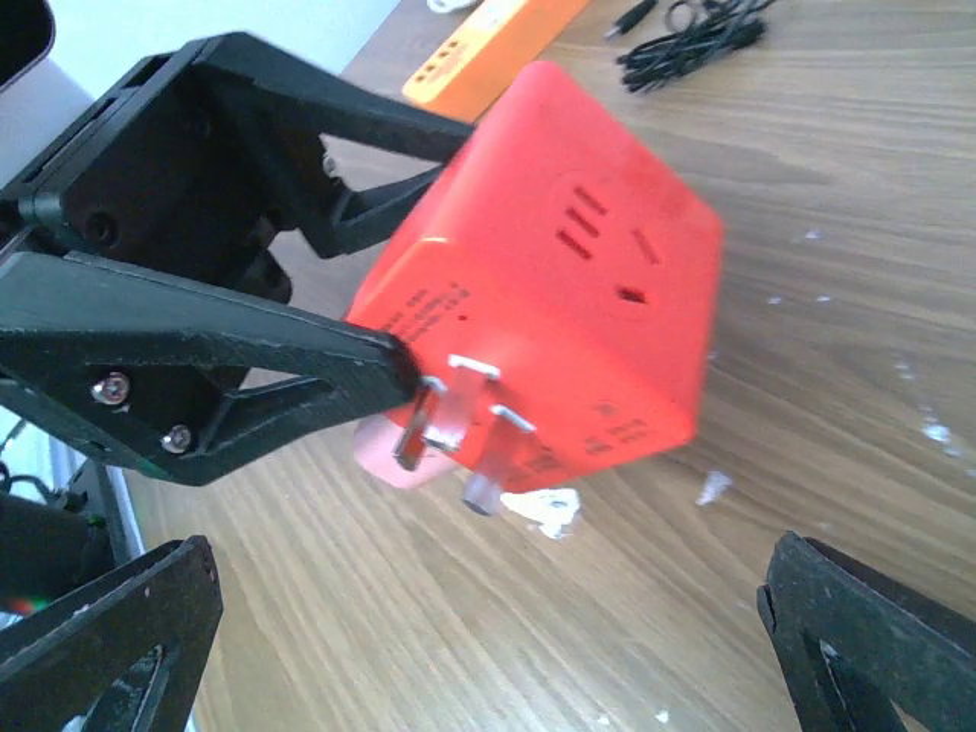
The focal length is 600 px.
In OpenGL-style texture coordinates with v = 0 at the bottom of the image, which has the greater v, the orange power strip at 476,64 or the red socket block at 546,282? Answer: The orange power strip.
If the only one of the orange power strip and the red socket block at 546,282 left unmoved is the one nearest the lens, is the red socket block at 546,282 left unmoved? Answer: Yes.
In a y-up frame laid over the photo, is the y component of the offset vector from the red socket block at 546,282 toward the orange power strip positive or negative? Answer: Positive.
